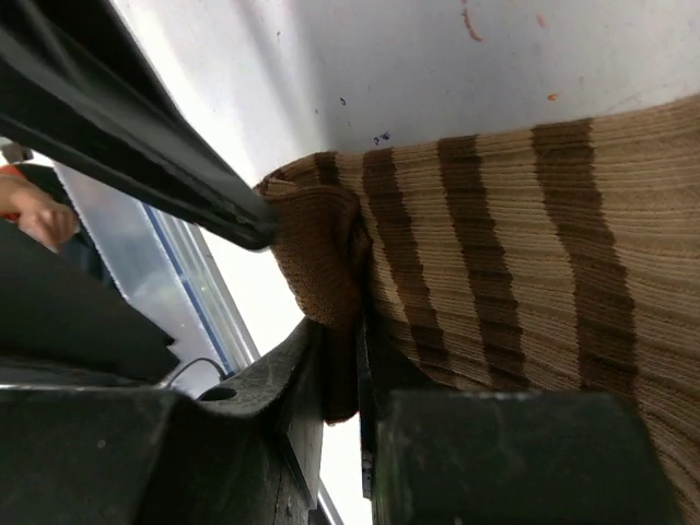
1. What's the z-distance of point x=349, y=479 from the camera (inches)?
10.0 inches
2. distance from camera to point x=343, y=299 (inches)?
4.9 inches
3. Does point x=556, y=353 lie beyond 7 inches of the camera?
no
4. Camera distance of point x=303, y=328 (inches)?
4.6 inches
